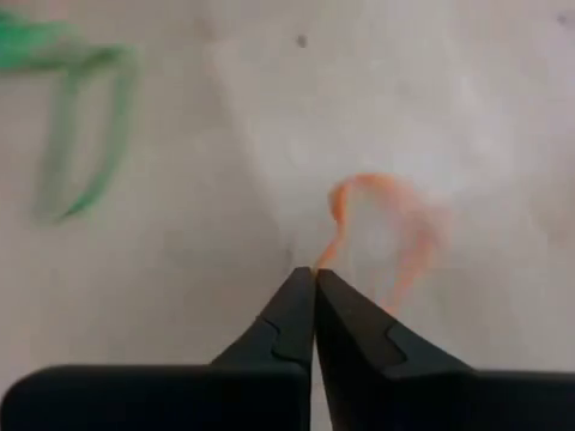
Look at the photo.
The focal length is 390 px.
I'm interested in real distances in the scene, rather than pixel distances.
point-to-point distance point 224,85–point 568,236: 15 centimetres
spatial distance point 83,80 to point 350,108: 12 centimetres
closest to lens, point 350,108 or point 146,370: Point 146,370
point 83,80 depth: 17 centimetres
